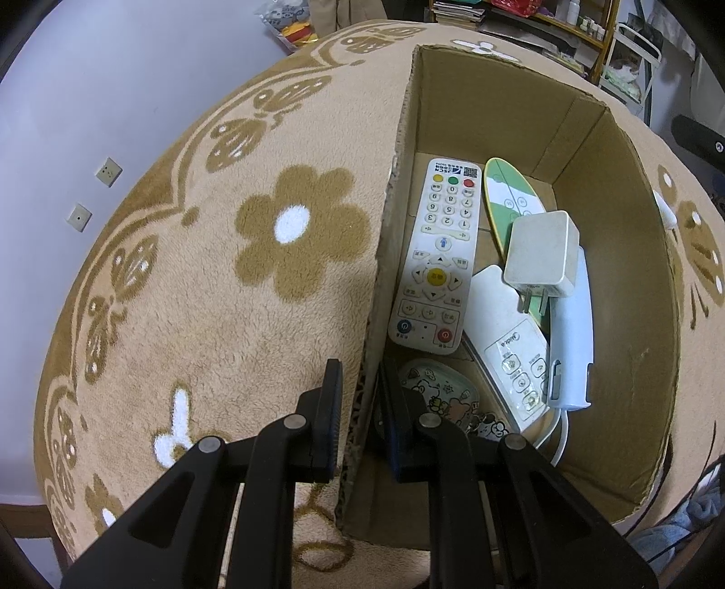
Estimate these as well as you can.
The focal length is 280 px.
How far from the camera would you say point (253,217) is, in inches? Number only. 8.6
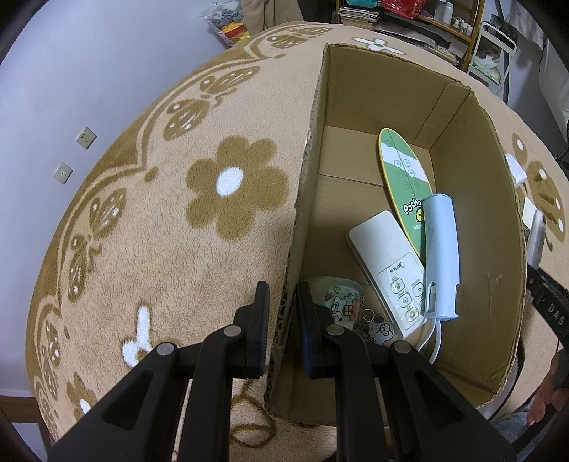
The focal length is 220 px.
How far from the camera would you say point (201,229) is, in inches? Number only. 8.1
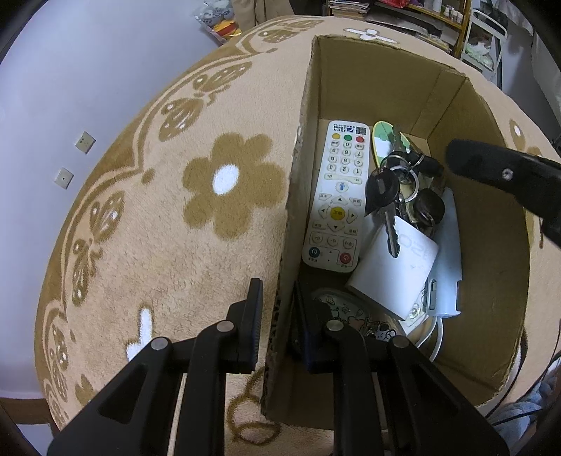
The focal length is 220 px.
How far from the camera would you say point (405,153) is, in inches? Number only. 5.9
